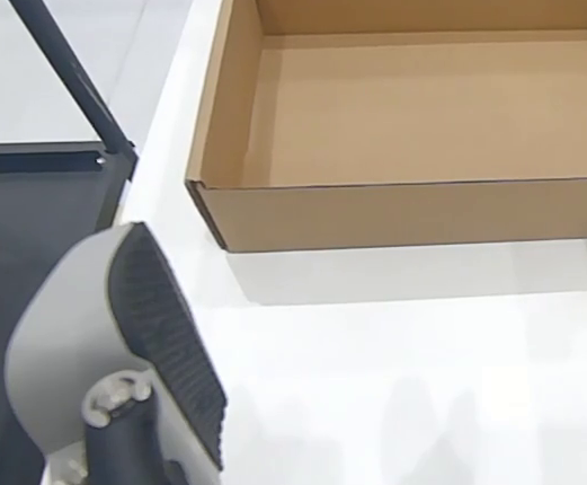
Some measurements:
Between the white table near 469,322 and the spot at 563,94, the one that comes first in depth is the white table near 469,322.
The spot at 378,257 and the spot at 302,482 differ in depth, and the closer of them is the spot at 302,482.
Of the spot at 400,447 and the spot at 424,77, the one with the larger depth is the spot at 424,77.
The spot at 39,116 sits 48 inches from the camera.
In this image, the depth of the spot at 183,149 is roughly 15 inches.
